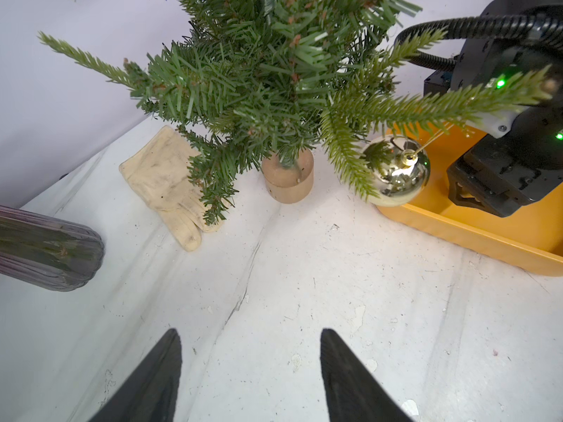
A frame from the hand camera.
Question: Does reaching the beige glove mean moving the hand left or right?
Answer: Left, no doubt.

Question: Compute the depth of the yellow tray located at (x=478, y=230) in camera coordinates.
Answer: The camera is 24.8 centimetres from the yellow tray.

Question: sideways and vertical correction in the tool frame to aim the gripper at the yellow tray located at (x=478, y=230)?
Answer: It's 23.6 centimetres to the right and 4.4 centimetres down in the gripper's frame.

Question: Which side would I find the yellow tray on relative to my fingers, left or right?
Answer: I'm going with right.

